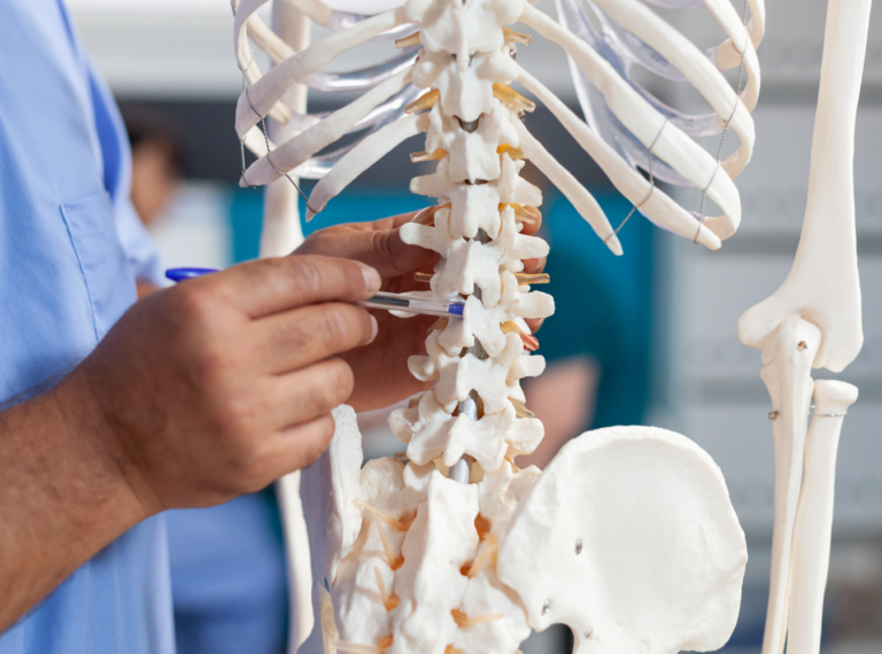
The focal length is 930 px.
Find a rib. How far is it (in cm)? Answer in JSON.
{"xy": [626, 173], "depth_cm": 44.2}
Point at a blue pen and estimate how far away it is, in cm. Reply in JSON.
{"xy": [368, 303], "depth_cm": 44.5}
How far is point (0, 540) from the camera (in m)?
0.40
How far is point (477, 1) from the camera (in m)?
0.43
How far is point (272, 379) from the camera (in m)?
0.40
